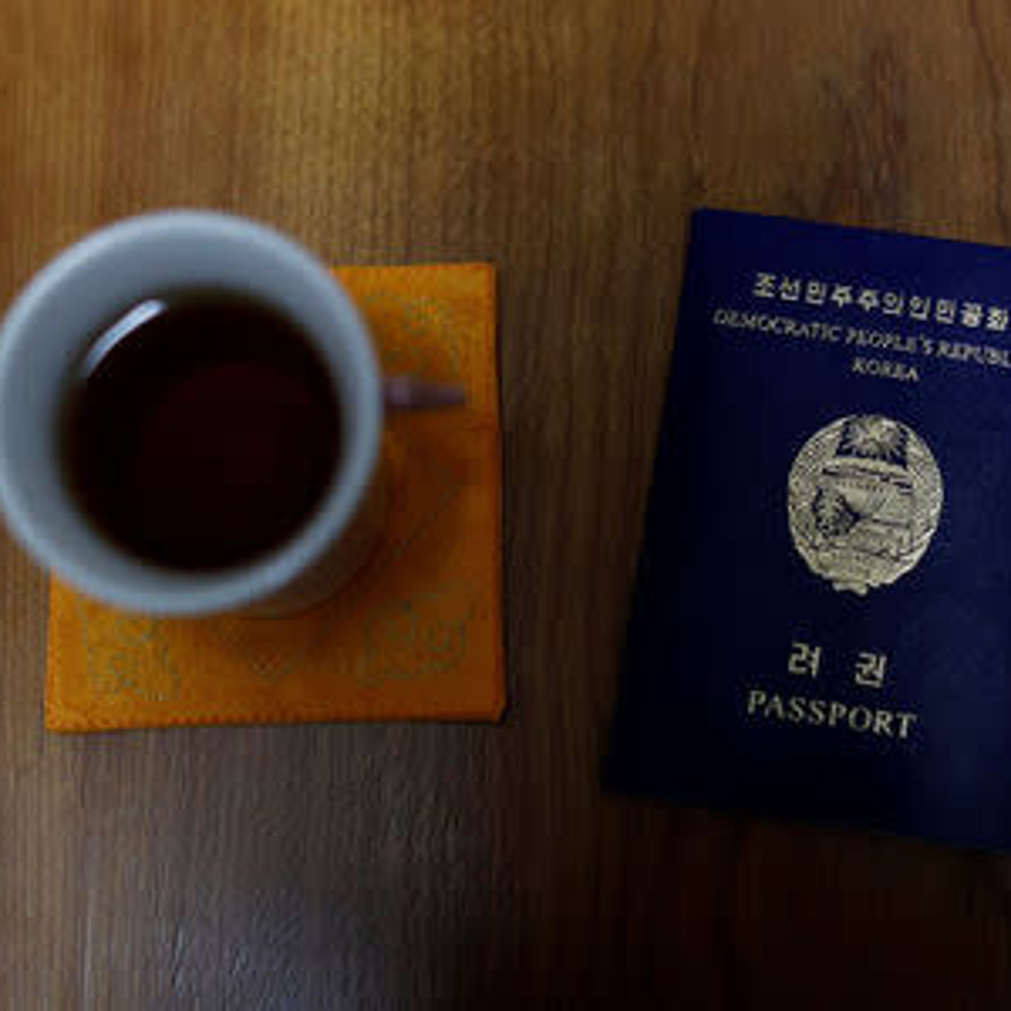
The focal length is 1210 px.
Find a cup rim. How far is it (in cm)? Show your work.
Location: (123, 564)
Endpoints: (96, 598), (274, 230)
Span in the image = sqrt((274 - 96)^2 + (598 - 230)^2) = 409 px
Real span: about 6.6 cm
Depth = focal length * real span / span in the image = 1210 * 6.6 / 409 = 19.5 cm
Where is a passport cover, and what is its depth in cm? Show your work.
Location: (861, 527)
Endpoints: (820, 817), (901, 237)
Span in the image = sqrt((901 - 820)^2 + (817 - 237)^2) = 586 px
Real span: about 13.0 cm
Depth = focal length * real span / span in the image = 1210 * 13.0 / 586 = 26.8 cm
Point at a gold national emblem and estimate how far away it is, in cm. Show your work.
Location: (864, 500)
Endpoints: (850, 588), (877, 416)
Span in the image = sqrt((877 - 850)^2 + (588 - 416)^2) = 174 px
Real span: about 3.9 cm
Depth = focal length * real span / span in the image = 1210 * 3.9 / 174 = 27.1 cm
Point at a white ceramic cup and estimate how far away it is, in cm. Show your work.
Location: (58, 355)
Endpoints: (32, 281), (352, 571)
Span in the image = sqrt((352 - 32)^2 + (571 - 281)^2) = 432 px
Real span: about 7.3 cm
Depth = focal length * real span / span in the image = 1210 * 7.3 / 432 = 20.4 cm
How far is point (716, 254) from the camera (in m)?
0.273
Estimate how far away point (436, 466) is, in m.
0.265
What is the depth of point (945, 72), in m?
0.276
